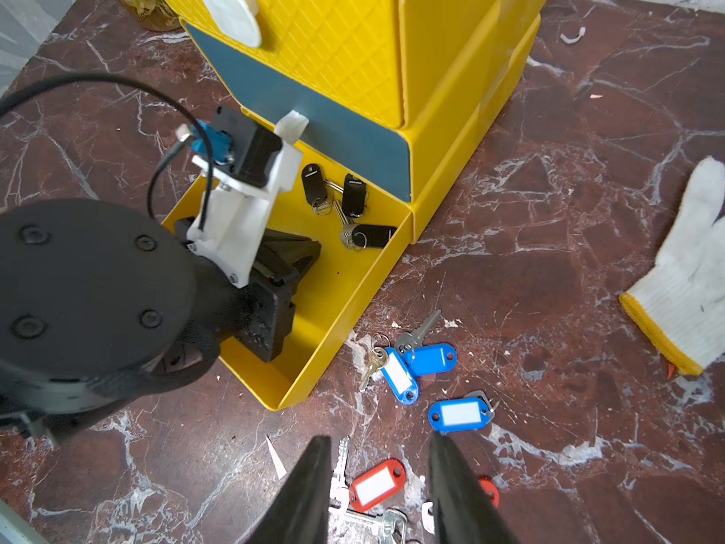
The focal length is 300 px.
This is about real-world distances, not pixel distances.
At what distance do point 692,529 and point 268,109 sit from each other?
16.61 inches

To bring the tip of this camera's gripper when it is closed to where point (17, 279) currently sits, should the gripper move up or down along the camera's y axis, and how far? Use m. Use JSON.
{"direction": "up", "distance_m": 0.049}

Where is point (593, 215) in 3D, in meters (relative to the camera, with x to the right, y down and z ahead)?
(0.216, -0.049, 0.274)

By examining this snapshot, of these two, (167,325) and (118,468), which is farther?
(118,468)

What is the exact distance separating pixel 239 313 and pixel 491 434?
0.215 m

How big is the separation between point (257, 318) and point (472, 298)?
0.184 meters

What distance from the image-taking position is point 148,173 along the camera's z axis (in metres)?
0.387

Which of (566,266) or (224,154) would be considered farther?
(566,266)

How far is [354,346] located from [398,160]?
162 millimetres

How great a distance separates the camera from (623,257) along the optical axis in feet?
0.850

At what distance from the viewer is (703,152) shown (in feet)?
0.880

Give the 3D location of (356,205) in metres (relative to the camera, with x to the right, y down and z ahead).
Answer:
(-0.005, -0.063, 0.312)

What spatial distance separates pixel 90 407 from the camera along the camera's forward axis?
0.133m

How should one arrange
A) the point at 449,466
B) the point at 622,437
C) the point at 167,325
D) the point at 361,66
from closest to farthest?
the point at 449,466
the point at 167,325
the point at 361,66
the point at 622,437

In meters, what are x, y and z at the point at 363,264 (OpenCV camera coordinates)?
(0.001, -0.007, 0.299)

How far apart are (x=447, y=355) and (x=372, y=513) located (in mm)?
132

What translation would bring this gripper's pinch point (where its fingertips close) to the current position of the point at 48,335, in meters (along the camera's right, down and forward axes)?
(-0.103, -0.033, 0.005)

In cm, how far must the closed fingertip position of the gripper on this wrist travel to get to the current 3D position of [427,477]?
18.8

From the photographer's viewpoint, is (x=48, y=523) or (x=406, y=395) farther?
(x=48, y=523)

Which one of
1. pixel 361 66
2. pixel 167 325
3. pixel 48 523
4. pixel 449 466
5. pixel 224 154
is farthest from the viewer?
pixel 48 523

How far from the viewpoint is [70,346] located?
0.334 ft

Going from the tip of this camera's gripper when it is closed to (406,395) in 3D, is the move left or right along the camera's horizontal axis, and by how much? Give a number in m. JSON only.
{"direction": "right", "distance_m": 0.032}

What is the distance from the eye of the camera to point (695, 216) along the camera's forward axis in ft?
0.810

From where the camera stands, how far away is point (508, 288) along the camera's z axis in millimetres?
271

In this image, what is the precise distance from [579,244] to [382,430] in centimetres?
23.6

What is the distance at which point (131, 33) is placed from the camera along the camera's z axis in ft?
1.534

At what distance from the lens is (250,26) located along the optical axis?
14.9 centimetres
